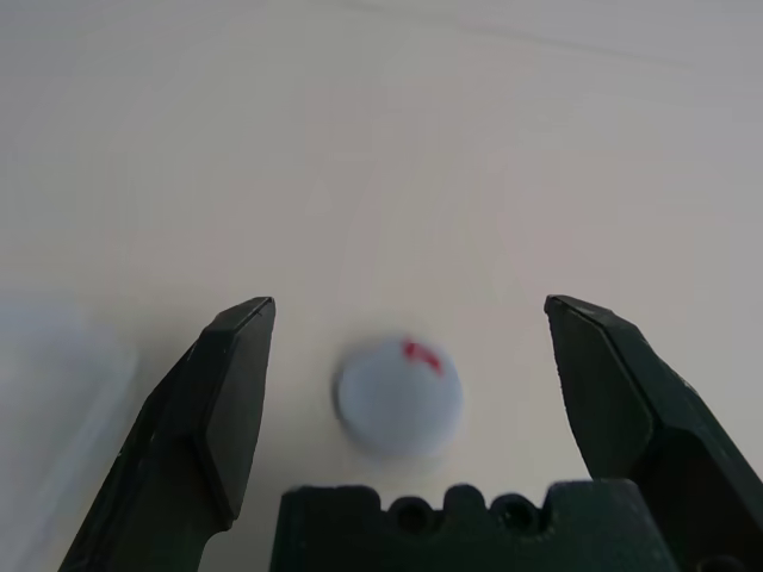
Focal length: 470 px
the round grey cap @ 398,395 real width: 5.1 centimetres.
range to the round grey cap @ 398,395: 18.2 centimetres.
